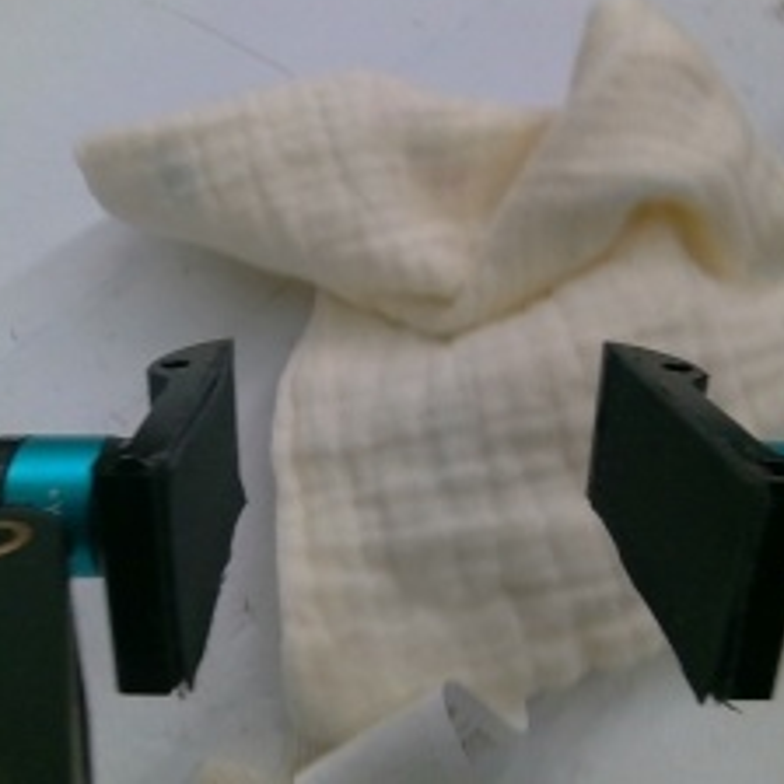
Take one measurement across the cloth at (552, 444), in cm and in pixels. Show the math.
Physical span ≈ 13.7 cm
Endpoints: (417, 89), (633, 655)
Span in the image = √((633 - 417)² + (655 - 89)²) = 606 px
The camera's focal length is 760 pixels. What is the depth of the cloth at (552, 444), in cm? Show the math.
Depth = focal length × physical span / span in the image = 760 × 13.7 / 606 = 17.2 cm
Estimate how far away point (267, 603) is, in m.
0.159
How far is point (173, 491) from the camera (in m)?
0.075
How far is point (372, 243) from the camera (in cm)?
17.7
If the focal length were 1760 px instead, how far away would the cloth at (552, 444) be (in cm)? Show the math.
Depth = focal length × physical span / span in the image = 1760 × 13.7 / 606 = 39.8 cm
